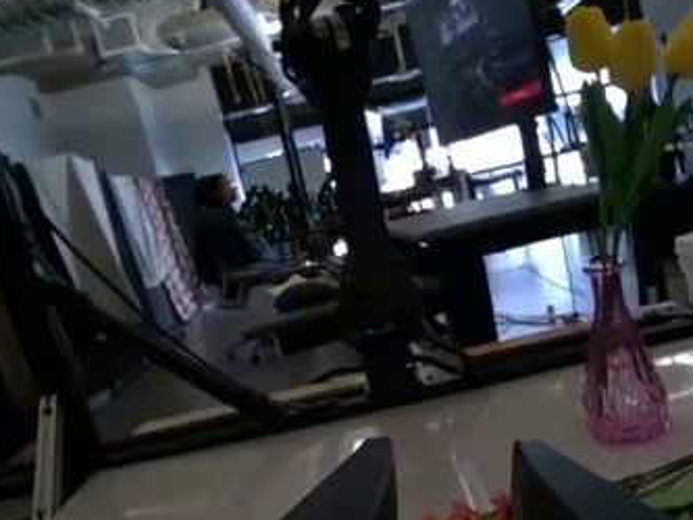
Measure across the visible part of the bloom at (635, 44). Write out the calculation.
Real size ~ 4.5 cm
Endpoints: (628, 89), (640, 20)
Apparent size = sqrt((640 - 628)**2 + (89 - 20)**2) = 70 px
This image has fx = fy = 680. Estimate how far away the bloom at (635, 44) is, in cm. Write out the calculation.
Distance = focal length * real size / apparent size = 680 * 4.5 / 70 = 43.7 cm
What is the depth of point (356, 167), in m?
0.677
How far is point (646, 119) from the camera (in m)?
0.485
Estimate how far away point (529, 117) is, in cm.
118.8
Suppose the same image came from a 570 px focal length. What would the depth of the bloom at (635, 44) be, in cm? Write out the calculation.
Distance = focal length * real size / apparent size = 570 * 4.5 / 70 = 36.6 cm
